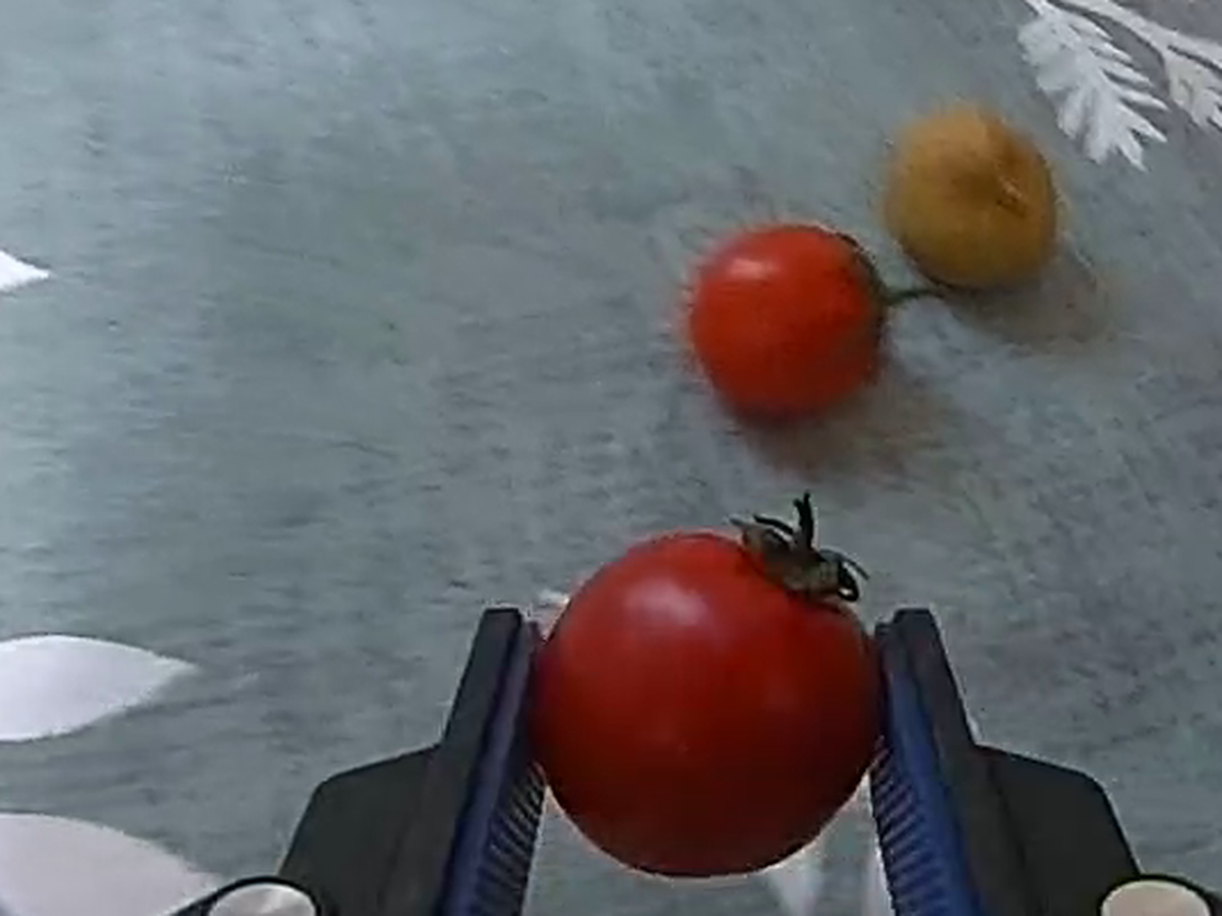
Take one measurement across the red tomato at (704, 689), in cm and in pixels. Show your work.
Real span ≈ 2.9 cm
Endpoints: (660, 535), (757, 871)
Apparent span = sqrt((757 - 660)^2 + (871 - 535)^2) = 350 px
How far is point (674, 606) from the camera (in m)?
0.11
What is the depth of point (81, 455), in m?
0.19
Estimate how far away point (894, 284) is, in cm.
21.8
